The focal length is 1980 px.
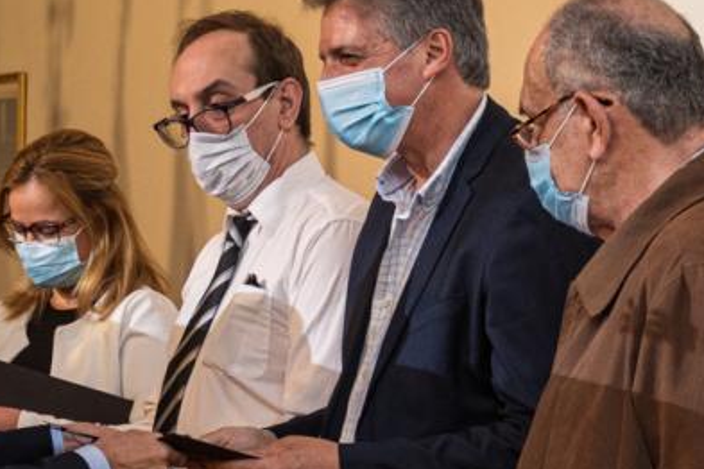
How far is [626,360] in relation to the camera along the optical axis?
2141 mm

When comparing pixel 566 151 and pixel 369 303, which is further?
pixel 369 303

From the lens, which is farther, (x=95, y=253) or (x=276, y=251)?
(x=95, y=253)

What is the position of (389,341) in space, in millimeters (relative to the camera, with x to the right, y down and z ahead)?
(52, 149, 2766)

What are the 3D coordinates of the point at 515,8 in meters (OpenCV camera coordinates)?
(0.33, -0.46, 4.07)

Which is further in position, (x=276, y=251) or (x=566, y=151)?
(x=276, y=251)

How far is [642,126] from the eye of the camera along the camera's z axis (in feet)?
7.60

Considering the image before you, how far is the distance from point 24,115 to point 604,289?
5077 millimetres

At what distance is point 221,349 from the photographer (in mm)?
3230

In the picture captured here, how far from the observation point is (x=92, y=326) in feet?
12.6

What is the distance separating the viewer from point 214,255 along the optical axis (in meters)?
3.49

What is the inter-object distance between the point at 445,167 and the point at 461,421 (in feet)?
1.24

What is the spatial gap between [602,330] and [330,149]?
2602 mm

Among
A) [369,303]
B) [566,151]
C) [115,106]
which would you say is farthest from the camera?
[115,106]

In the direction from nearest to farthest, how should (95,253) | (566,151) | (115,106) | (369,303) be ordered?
(566,151), (369,303), (95,253), (115,106)

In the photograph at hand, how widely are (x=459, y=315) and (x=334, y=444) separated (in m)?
0.25

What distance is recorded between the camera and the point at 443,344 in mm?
2705

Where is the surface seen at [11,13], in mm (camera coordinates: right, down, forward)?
(-1245, -809, 7246)

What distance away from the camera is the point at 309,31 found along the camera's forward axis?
484 cm

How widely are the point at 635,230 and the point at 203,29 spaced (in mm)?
1414

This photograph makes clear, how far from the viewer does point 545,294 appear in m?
2.63

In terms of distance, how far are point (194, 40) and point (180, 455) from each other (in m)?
0.96

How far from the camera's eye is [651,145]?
2316 millimetres
